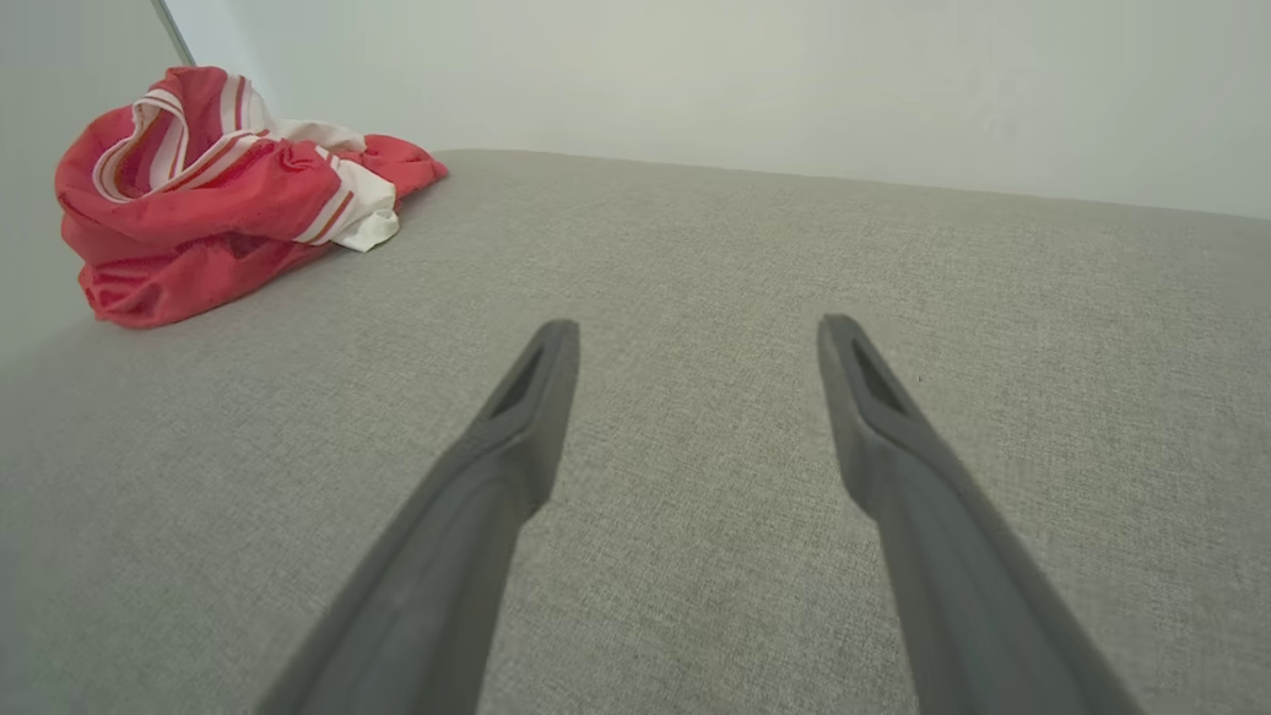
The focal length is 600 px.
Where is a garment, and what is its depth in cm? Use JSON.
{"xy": [195, 214], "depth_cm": 33.6}
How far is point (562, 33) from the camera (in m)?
0.666
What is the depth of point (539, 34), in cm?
68.1
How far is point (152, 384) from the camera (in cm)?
31.5
